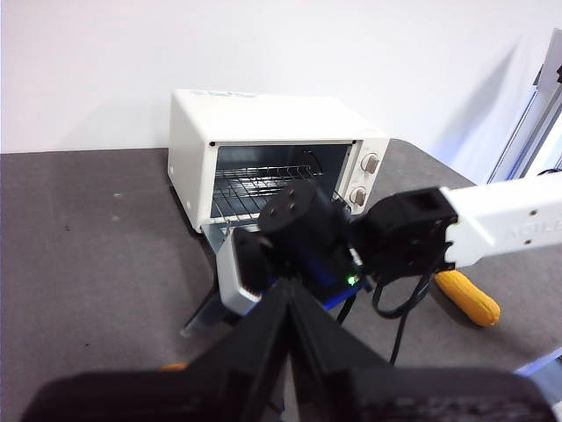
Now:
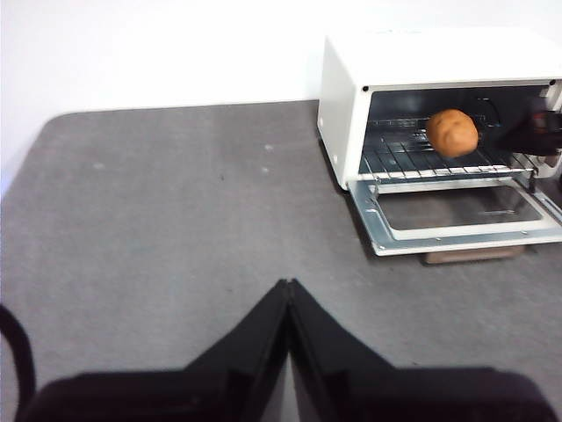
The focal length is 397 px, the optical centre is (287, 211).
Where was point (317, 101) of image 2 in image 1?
[166, 150]
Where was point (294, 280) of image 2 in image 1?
[157, 325]
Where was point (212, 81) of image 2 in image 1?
[48, 127]
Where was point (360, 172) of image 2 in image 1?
[212, 216]
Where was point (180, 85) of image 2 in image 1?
[10, 131]
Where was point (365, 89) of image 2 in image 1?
[212, 144]
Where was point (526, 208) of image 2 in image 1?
hidden
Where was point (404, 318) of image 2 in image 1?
hidden
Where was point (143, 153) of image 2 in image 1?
out of view
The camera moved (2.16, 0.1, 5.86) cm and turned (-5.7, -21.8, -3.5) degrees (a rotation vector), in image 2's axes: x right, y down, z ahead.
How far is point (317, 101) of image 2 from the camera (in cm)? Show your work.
Match in image 1: (166, 150)
Lens distortion: small
With the camera's turn undone = (166, 150) rotated by (5.7, 21.8, 3.5) degrees = (325, 109)
Parallax in x = 325 − 317 = 8 px, too small to triangulate
Depth by eye ≈ 90.4 cm
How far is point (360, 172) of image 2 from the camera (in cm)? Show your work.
Match in image 1: (212, 216)
Lens distortion: small
With the camera's turn undone = (212, 216) rotated by (5.7, 21.8, 3.5) degrees = (366, 176)
Parallax in x = 366 − 360 = 6 px, too small to triangulate
Depth by eye ≈ 62.2 cm
